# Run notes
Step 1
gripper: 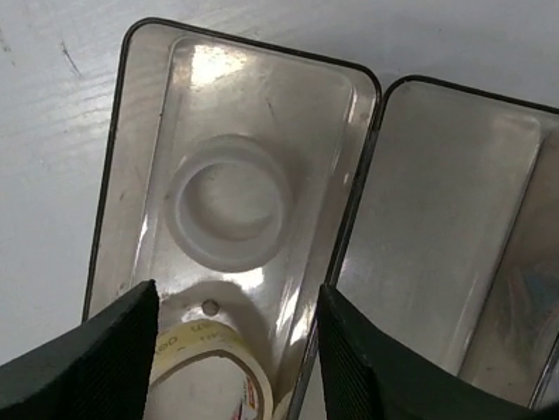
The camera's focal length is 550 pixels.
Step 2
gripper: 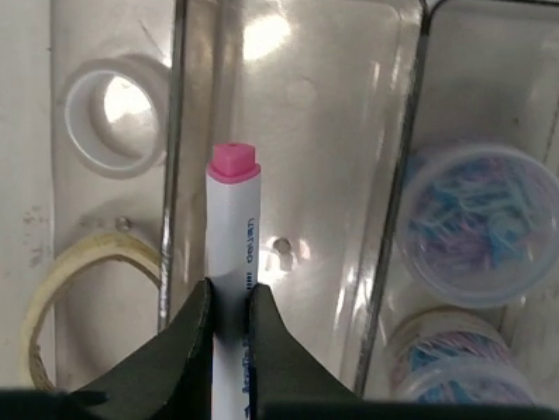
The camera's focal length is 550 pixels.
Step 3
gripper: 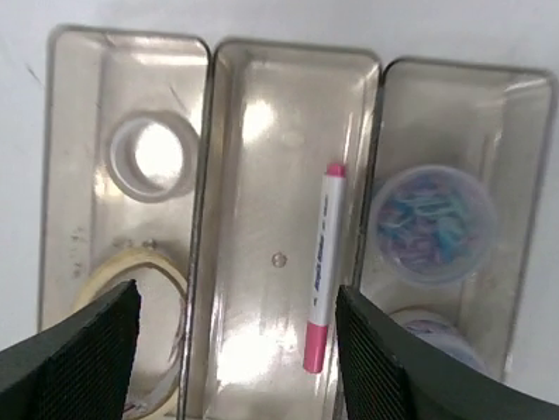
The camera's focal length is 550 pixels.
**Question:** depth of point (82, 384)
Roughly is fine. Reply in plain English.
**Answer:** I'd say 99 mm.

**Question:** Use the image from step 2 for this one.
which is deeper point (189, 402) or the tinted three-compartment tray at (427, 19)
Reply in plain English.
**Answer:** The tinted three-compartment tray at (427, 19) is the farther one.

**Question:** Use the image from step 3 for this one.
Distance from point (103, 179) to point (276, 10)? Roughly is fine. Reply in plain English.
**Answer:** Around 139 mm.

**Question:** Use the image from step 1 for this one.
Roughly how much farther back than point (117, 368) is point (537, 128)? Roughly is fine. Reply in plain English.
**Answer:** About 118 mm.

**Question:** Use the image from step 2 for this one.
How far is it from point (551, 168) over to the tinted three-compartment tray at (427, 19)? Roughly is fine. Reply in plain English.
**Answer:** Straight line: 103 mm.

